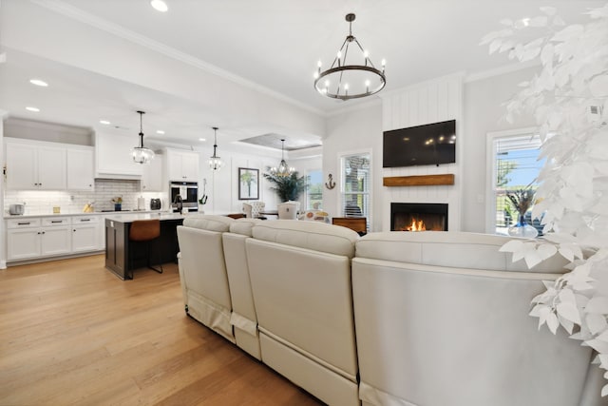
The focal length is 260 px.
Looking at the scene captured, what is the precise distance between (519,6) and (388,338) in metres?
3.37

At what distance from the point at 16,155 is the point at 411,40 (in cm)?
680

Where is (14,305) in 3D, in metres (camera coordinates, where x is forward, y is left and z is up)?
(2.85, 3.18, -1.13)

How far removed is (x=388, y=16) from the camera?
268cm

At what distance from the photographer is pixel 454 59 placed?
3568 millimetres

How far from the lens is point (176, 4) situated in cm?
245

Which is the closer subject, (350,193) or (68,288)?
(68,288)

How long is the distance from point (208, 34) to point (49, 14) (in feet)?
4.54

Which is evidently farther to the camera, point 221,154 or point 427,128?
point 221,154

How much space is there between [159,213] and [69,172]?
1.81m

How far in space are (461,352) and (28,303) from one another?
165 inches

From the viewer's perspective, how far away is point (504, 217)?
3820 mm

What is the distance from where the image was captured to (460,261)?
992 millimetres

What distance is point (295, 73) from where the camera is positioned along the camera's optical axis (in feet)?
12.8

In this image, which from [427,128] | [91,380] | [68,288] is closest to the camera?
[91,380]

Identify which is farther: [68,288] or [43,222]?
[43,222]

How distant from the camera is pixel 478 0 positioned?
97.3 inches

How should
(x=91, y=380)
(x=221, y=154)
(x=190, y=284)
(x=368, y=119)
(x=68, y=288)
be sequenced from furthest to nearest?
1. (x=221, y=154)
2. (x=368, y=119)
3. (x=68, y=288)
4. (x=190, y=284)
5. (x=91, y=380)

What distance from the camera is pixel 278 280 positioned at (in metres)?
1.52

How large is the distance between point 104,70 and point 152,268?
2990mm

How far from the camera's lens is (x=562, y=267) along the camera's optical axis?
2.84 feet

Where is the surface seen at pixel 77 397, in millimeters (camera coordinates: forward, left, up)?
(1544, 1349, -1159)

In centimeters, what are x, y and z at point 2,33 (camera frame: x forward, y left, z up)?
(219, 254, 142)
